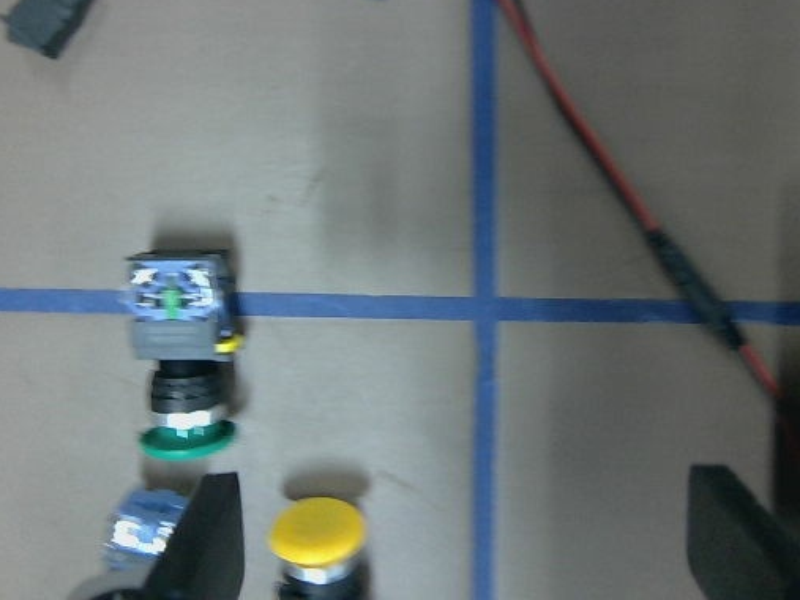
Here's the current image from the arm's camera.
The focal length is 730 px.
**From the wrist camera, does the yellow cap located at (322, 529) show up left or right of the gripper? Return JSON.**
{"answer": "left"}

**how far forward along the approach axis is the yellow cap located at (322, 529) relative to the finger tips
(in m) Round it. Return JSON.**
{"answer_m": 0.13}

